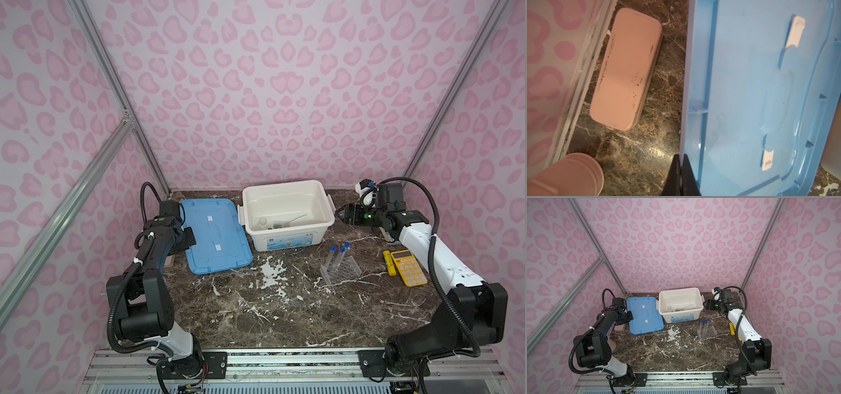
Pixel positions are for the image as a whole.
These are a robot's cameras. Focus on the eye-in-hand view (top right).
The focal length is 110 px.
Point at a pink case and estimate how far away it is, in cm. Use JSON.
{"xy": [627, 67], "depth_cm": 16.1}
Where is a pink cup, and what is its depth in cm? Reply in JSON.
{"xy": [565, 174], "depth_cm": 15.7}
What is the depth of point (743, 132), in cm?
12.8
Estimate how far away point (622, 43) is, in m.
0.158
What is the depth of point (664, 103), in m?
0.194
